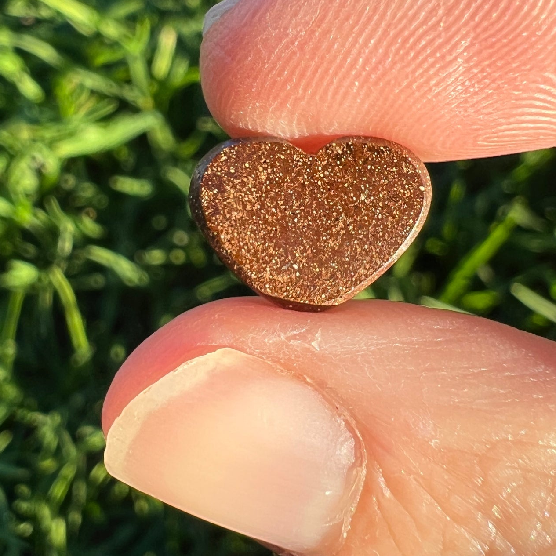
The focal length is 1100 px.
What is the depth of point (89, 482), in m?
0.077
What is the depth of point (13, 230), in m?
0.078
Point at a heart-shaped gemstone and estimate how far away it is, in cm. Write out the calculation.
Location: (309, 215)
Opposite edges: (192, 215), (426, 211)
Size in the image = sqrt((426 - 192)^2 + (215 - 211)^2) = 234 px
True size: about 1.4 cm
Depth = focal length * true size / size in the image = 1100 * 1.4 / 234 = 6.6 cm
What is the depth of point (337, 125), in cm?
6.8
